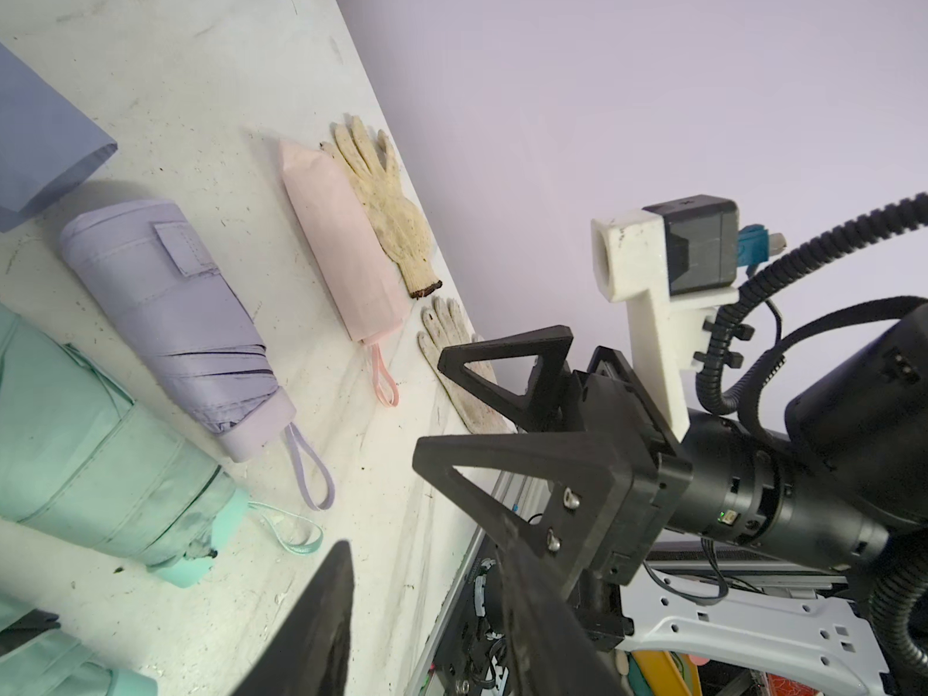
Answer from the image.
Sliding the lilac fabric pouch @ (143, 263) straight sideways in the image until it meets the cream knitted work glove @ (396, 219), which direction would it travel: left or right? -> Right.
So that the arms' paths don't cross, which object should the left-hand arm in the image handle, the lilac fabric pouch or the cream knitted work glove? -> The lilac fabric pouch.
